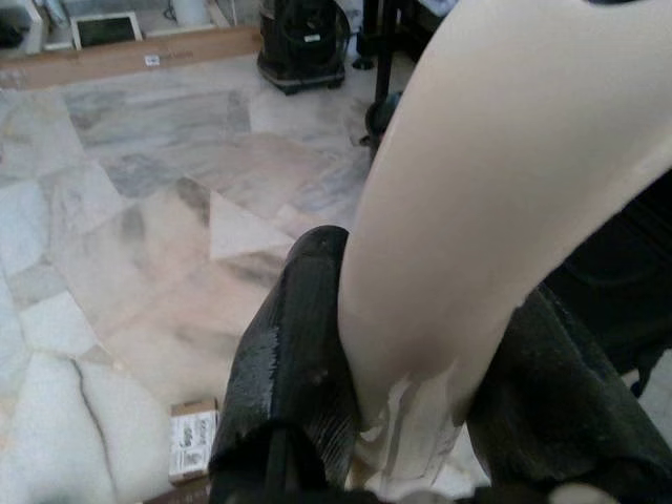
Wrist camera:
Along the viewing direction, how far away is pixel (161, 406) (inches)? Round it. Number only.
31
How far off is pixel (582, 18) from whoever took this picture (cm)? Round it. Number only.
6
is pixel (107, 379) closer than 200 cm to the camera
yes
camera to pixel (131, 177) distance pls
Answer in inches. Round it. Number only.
47
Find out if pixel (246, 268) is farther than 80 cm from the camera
yes
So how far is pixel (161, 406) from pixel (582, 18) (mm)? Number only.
881
